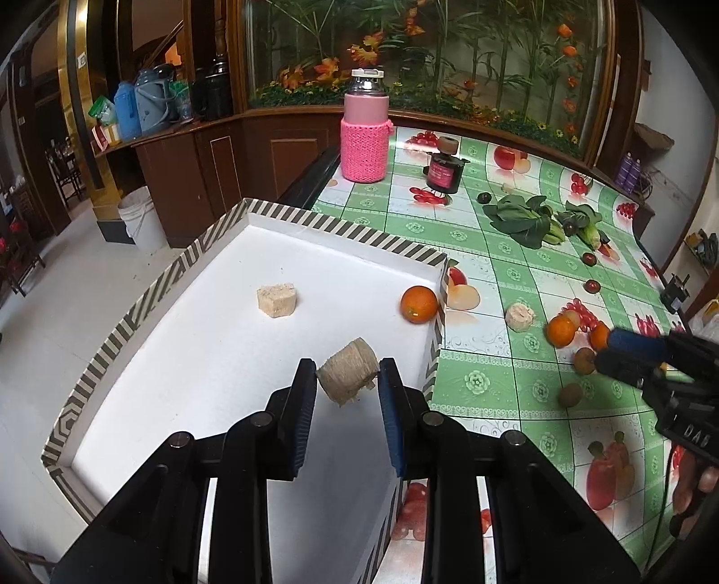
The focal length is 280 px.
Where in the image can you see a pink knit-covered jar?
(365, 130)

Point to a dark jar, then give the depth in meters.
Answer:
(443,171), 0.388 meters

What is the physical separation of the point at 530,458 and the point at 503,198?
17.50 inches

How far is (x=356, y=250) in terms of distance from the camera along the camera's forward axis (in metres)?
0.275

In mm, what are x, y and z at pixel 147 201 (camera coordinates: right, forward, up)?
(-1177, 1261, 550)

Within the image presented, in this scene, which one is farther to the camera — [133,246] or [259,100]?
[133,246]

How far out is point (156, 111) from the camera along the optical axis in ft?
2.820

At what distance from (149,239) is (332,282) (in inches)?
67.02

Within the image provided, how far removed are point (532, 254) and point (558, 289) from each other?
6.5 centimetres

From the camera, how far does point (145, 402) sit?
15.6cm

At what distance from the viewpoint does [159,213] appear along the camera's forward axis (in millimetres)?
1289

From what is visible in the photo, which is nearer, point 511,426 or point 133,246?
point 511,426

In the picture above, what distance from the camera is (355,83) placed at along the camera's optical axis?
313 millimetres

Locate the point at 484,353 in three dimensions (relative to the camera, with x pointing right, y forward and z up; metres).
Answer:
(0.121, 0.217, -0.051)

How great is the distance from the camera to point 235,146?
3.713 feet

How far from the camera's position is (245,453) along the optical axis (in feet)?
0.205

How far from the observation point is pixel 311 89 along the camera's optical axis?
0.975m

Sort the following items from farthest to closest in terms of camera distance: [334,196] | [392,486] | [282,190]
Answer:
[282,190]
[334,196]
[392,486]

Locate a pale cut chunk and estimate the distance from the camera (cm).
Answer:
[277,299], 21.1 cm

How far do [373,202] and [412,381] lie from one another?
0.269 m
